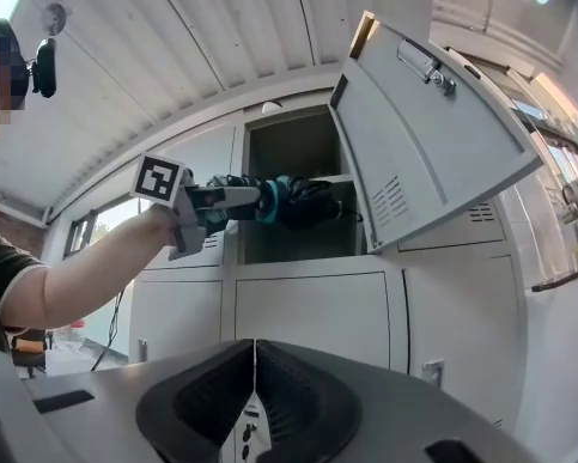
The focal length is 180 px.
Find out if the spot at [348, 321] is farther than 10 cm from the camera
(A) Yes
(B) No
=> A
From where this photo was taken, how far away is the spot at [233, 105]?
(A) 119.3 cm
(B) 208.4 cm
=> A
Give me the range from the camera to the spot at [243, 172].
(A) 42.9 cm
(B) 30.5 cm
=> A
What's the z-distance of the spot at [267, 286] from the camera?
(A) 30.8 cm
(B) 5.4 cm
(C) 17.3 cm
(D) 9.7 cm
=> A
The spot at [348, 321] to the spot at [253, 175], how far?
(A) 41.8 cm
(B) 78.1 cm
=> A
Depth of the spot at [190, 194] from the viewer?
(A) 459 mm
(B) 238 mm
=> B
